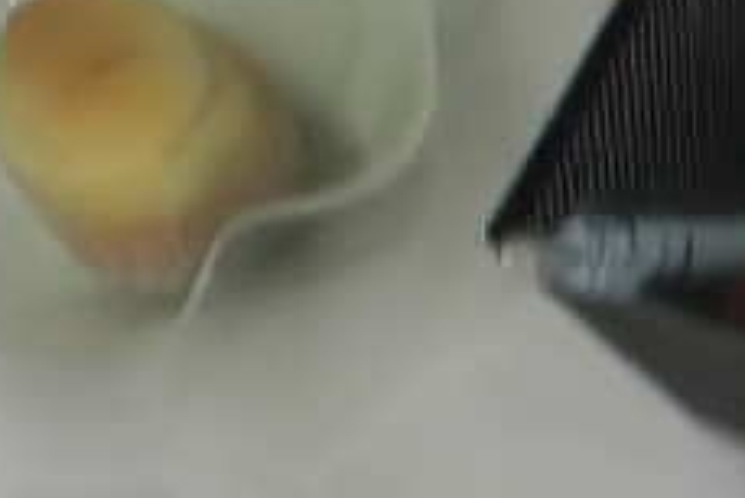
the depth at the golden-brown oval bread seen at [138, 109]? I'd say 33.2 centimetres.
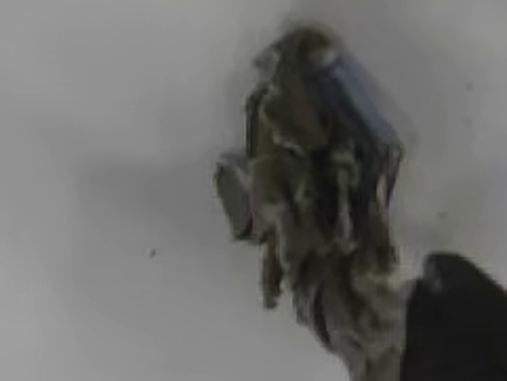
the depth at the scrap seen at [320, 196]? I'd say 14.3 centimetres.
